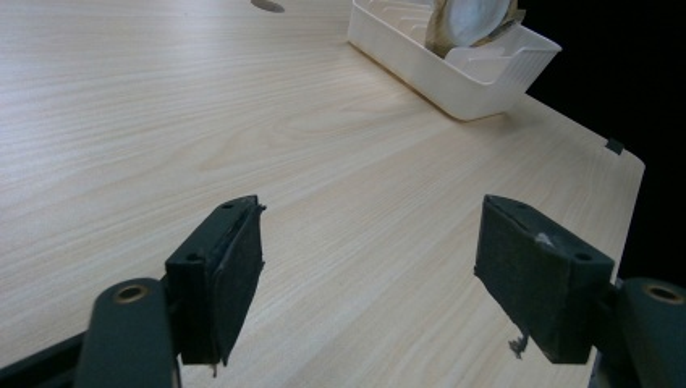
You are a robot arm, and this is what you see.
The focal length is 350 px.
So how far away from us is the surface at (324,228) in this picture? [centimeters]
About 21.5 centimeters

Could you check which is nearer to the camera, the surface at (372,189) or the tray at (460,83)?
The surface at (372,189)

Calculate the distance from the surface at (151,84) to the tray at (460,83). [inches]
About 11.3 inches

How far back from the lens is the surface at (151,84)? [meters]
About 0.274 meters

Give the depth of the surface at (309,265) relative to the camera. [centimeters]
About 19.2 centimeters

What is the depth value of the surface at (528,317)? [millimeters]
About 80 millimeters

